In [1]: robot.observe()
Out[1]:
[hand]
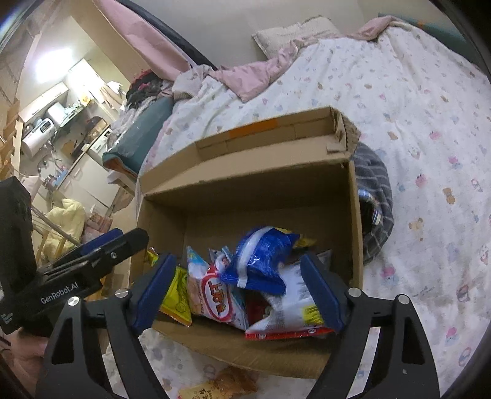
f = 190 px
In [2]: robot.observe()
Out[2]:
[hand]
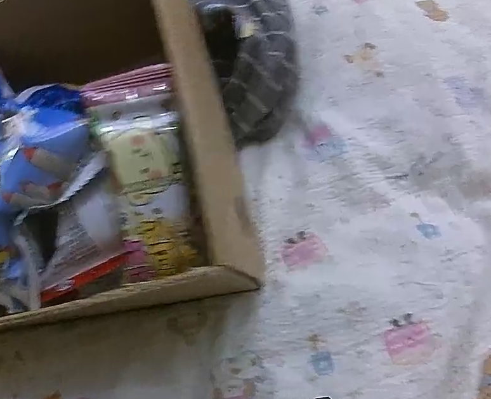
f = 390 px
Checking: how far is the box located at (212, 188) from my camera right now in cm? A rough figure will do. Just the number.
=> 13
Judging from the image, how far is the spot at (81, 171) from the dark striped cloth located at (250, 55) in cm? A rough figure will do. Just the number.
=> 12
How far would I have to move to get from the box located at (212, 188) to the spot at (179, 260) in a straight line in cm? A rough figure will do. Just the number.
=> 4
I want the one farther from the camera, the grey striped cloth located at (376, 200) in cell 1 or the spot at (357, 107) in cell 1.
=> spot at (357, 107) in cell 1
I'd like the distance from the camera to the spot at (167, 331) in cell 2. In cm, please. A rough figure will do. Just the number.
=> 19
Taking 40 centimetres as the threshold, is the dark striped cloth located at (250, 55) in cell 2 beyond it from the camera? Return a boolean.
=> false
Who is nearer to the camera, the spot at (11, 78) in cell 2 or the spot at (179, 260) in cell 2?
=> spot at (179, 260) in cell 2
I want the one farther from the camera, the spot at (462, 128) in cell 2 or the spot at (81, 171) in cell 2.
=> spot at (462, 128) in cell 2
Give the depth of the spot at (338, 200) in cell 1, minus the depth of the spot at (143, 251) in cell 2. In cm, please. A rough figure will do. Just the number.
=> 6
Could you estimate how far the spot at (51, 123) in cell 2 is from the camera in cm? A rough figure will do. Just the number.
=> 15
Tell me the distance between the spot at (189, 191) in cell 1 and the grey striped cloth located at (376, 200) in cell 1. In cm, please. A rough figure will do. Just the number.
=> 23
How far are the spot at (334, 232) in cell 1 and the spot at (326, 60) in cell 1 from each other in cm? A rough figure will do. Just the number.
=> 64
